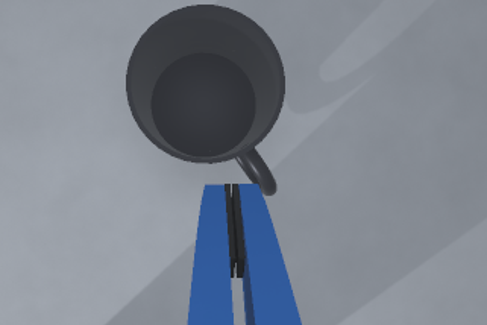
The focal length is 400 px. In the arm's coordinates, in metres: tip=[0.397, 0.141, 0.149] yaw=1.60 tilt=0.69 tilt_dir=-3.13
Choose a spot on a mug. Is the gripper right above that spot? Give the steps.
Mug: at (208, 88)
Going straight down, the gripper lands at: (213, 173)
Offset right in the image ≈ -0.004 m
Offset up in the image ≈ 0.069 m
Image right, in the arm's axes = (cos(yaw), sin(yaw)) = (cos(1.60), sin(1.60)) = (-0.029, 1.000)
Image up, in the arm's axes = (-sin(yaw), cos(yaw)) = (-1.000, -0.029)
Move = offset right × image right + offset up × image up = -0.004 × (-0.029, 1.000) + 0.069 × (-1.000, -0.029) = (-0.069, -0.006) m
Target = tip + move = (0.397, 0.141) + (-0.069, -0.006) = (0.328, 0.135) m
Distance to move = √((-0.069)² + (-0.006)²) = 0.069 m
Lined up (within 0.02 m)? 0.069 ≥ 0.02, so no
